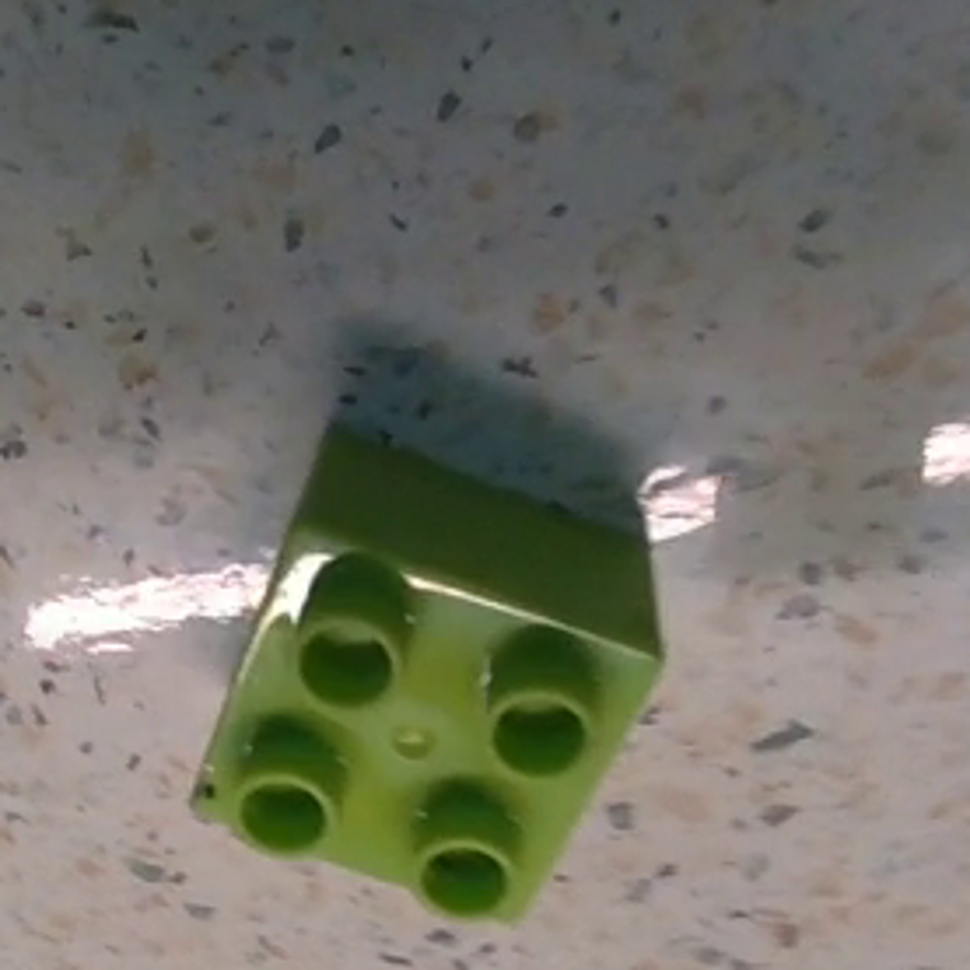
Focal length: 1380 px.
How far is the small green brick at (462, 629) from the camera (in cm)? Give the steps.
Physical span ~ 3.5 cm
Edge pixels: (374, 876), (510, 496)
Span in the image = sqrt((510 - 374)**2 + (876 - 496)**2) = 404 px
Depth = focal length * physical span / span in the image = 1380 * 3.5 / 404 = 12.0 cm
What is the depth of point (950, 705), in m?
0.127
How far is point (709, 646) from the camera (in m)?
0.128
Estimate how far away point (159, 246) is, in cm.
11.6
